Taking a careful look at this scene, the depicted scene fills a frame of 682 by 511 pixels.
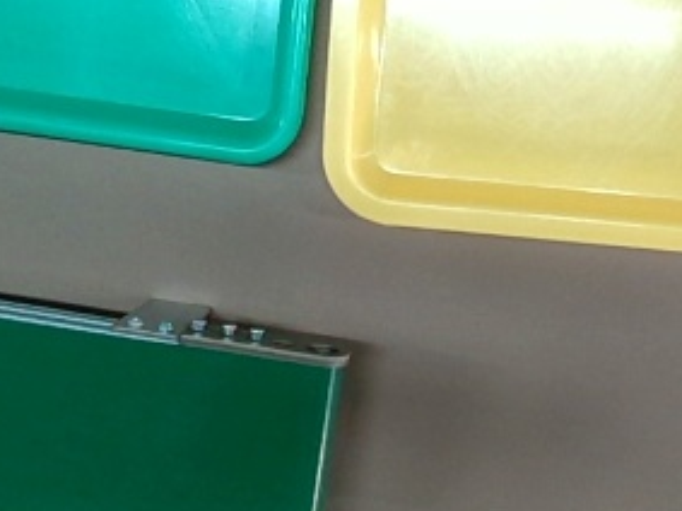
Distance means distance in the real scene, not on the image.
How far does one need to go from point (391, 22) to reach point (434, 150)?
7.1cm

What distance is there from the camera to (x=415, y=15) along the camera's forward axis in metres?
0.496

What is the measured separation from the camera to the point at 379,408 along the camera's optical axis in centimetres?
53.4

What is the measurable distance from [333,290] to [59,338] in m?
0.142

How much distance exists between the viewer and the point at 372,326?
0.527 meters

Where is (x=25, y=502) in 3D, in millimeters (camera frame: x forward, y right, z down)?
(496, -156, 124)

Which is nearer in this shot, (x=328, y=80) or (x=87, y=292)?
(x=328, y=80)

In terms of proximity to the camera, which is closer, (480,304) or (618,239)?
(618,239)

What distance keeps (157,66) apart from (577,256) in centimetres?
24.8

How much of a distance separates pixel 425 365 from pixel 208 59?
204mm

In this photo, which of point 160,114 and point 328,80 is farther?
point 160,114

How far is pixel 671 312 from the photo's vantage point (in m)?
0.502

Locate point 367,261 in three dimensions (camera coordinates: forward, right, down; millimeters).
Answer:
(522, 16, 3)

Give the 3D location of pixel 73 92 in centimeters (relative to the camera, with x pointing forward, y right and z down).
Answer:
(52.9, -14.0, -8.7)

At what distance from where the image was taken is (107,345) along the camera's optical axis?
476 mm

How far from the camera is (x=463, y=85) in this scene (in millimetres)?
499

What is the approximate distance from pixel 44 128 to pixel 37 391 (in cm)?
13.5

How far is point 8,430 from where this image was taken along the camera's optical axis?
1.610 ft

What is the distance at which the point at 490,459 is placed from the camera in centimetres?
53.0

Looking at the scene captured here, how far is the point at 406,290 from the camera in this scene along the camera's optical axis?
0.521m

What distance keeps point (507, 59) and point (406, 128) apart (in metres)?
0.066
